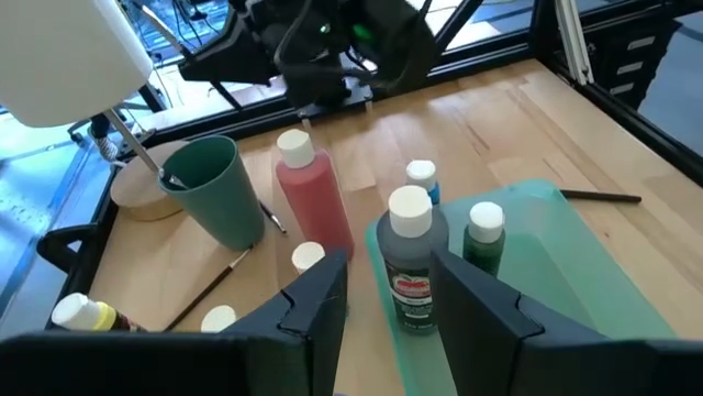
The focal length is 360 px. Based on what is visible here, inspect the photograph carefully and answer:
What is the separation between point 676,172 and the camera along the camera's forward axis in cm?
39.7

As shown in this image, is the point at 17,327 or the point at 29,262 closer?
the point at 17,327

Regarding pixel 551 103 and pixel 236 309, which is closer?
pixel 236 309

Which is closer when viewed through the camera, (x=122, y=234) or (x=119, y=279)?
(x=119, y=279)

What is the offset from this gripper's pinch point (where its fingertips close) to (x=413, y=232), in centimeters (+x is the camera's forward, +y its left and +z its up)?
(11.8, -2.7, -0.1)

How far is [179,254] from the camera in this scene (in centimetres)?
45.1

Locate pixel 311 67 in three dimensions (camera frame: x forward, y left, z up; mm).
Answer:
(279, 34, 105)

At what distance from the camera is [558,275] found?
0.342m

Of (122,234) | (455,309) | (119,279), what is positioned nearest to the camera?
(455,309)

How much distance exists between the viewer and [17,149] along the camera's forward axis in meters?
2.566

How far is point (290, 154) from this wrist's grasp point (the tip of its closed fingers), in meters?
0.200

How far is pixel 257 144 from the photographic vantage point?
582 mm

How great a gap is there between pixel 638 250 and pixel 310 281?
15.40 inches

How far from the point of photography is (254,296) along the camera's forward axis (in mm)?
390

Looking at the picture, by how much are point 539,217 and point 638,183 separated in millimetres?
134

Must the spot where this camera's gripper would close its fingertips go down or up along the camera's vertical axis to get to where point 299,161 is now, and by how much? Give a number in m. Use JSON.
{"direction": "up", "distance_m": 0.053}

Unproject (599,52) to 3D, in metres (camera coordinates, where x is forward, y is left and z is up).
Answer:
(0.610, -0.424, 0.259)

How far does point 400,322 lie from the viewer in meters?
0.340

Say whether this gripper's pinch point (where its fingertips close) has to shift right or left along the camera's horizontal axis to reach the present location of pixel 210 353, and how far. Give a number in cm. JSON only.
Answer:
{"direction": "left", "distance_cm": 2.4}

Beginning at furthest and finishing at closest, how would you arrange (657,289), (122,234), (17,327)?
1. (17,327)
2. (122,234)
3. (657,289)

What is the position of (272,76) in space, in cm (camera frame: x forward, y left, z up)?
(33.7, 7.8, 11.9)

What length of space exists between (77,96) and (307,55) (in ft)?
0.881

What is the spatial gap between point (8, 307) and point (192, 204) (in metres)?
1.898

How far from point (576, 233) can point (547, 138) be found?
179 mm

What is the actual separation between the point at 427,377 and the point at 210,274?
0.270 metres

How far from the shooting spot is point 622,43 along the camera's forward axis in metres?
0.601

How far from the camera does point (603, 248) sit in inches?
12.90
